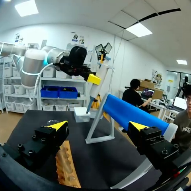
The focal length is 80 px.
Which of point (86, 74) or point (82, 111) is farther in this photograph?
point (82, 111)

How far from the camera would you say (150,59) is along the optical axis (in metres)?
3.104

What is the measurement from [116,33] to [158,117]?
8.864 ft

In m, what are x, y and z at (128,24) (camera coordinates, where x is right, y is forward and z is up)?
(0.849, 1.468, 1.865)

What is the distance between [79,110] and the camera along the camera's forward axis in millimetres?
618

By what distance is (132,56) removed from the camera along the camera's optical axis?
2.735 m

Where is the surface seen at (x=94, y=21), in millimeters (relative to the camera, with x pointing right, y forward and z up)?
(-53, 1610, 1998)

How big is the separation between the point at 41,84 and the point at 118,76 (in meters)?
2.352

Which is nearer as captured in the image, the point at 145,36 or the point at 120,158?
the point at 120,158

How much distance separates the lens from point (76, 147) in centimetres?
34.6

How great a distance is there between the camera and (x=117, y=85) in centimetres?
281.1

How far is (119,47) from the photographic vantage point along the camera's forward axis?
2462 millimetres

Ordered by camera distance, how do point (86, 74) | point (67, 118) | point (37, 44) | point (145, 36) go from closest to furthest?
point (86, 74) < point (67, 118) < point (37, 44) < point (145, 36)

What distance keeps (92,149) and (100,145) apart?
0.053 m

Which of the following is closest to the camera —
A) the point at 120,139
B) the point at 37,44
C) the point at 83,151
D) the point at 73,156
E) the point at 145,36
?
the point at 73,156

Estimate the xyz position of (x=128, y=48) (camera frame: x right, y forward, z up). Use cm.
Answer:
(122.4, 259.4, 175.1)

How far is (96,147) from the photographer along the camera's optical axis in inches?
14.21

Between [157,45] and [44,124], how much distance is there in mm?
3700

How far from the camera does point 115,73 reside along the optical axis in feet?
8.730

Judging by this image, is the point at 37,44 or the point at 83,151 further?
the point at 37,44

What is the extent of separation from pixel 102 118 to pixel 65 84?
1.870 meters

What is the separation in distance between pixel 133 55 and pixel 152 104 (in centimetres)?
220.7

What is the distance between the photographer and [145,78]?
10.583 ft
